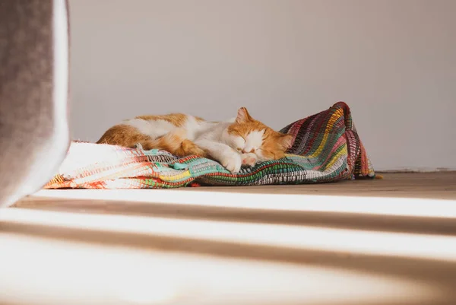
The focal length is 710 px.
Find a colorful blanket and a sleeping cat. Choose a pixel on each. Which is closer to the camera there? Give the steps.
Colorful blanket: pixel (168, 170), depth ≈ 156.8 cm
Sleeping cat: pixel (204, 138), depth ≈ 186.8 cm
Comparison: 156.8 < 186.8
Closer: colorful blanket
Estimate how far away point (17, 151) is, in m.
0.889
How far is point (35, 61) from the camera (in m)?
0.882
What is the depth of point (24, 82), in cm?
87.8
